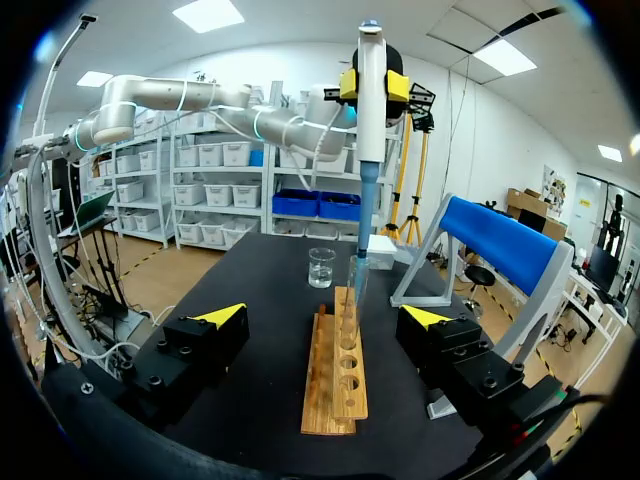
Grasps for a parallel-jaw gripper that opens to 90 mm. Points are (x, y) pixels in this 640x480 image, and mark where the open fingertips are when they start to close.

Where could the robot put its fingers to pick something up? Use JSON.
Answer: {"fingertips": [[304, 262], [337, 265]]}

